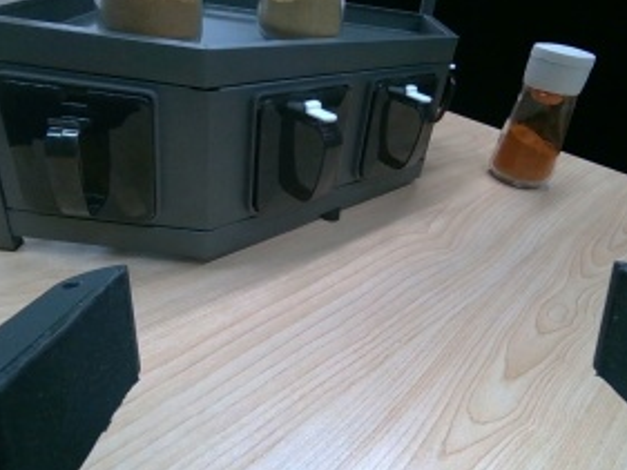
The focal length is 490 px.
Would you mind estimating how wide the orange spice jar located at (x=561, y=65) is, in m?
about 0.064 m
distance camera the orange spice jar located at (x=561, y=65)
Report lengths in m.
about 0.514 m
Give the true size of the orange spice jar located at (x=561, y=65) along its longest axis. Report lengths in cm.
about 15.5 cm
